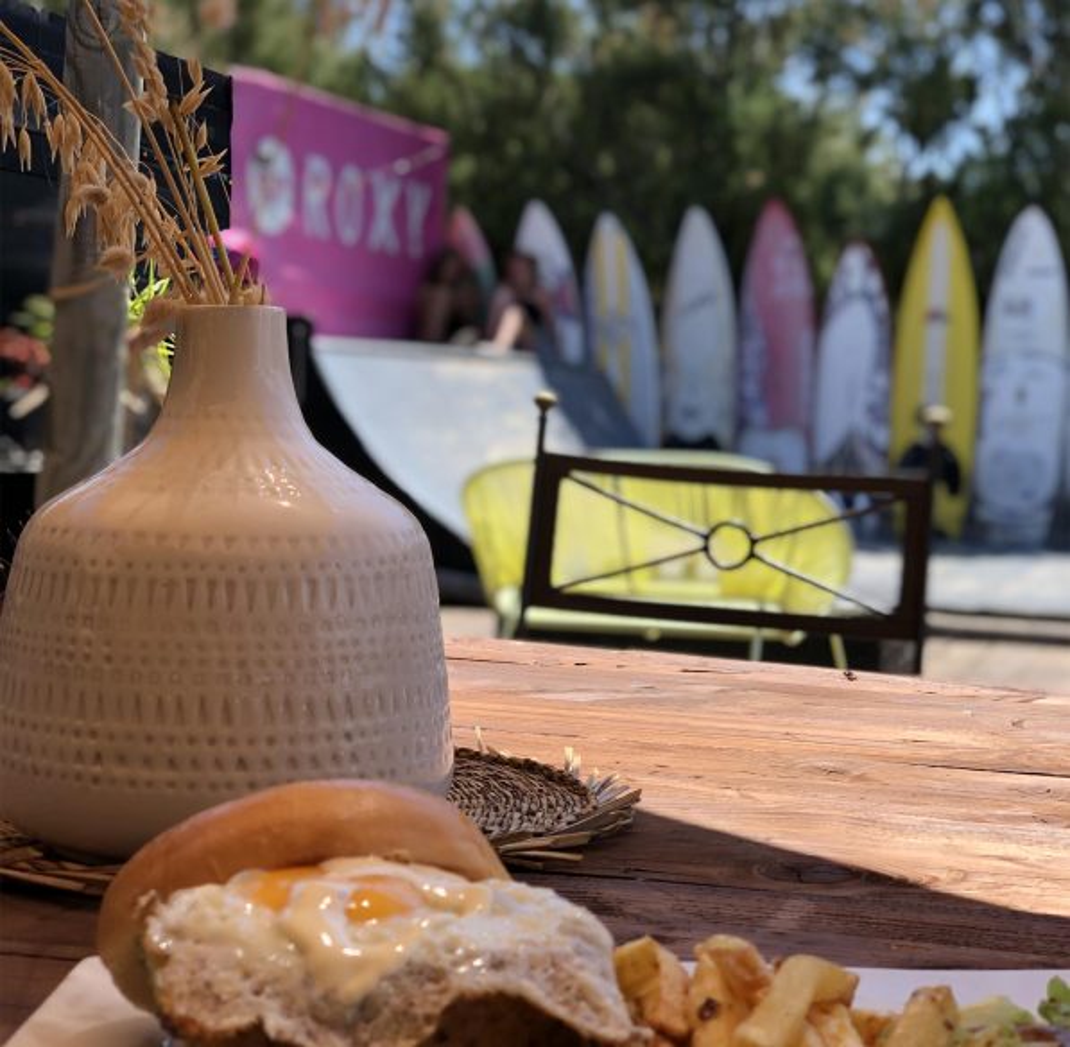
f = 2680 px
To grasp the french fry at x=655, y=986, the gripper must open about 1.7cm.
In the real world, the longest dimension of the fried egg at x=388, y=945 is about 11.2cm.
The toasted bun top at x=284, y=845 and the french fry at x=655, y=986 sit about 10.2cm from each other.
